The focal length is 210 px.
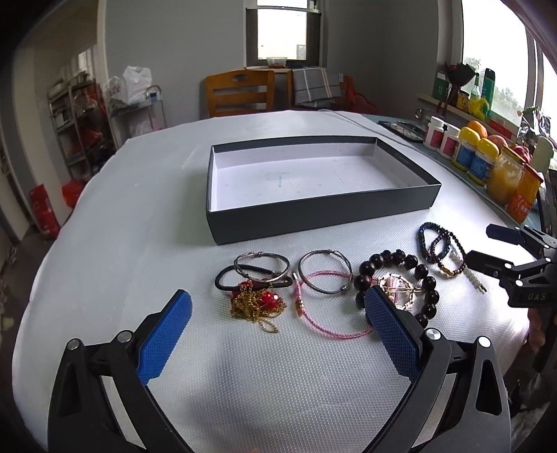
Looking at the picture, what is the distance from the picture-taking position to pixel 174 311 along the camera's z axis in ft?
0.291

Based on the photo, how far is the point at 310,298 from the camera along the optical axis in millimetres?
163

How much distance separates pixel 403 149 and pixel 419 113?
45.0 centimetres

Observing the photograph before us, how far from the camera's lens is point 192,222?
0.750 feet

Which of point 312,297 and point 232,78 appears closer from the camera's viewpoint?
point 312,297

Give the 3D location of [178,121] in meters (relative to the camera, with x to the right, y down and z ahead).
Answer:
(-0.634, -0.688, 1.118)

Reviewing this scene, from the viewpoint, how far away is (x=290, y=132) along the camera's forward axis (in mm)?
452

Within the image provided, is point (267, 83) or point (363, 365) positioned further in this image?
point (267, 83)

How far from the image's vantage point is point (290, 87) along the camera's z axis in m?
1.045

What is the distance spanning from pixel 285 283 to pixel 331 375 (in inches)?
2.99

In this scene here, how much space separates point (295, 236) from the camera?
0.212m

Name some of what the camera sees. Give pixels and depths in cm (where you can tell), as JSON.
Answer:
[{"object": "wooden chair", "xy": [240, 92], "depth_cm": 108.5}, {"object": "shallow dark box", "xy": [313, 218], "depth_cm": 20.7}, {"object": "big dark bead bracelet", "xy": [400, 279]}, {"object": "pink cord bracelet", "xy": [327, 314]}]

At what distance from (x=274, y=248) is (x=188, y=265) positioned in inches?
3.26

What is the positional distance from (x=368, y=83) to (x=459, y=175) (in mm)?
1120

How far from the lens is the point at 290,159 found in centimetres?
33.4

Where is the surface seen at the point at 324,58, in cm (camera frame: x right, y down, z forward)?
(30.8, -114.4, 106.3)

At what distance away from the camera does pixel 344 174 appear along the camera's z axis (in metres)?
0.302

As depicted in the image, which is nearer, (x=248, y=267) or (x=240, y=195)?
(x=248, y=267)
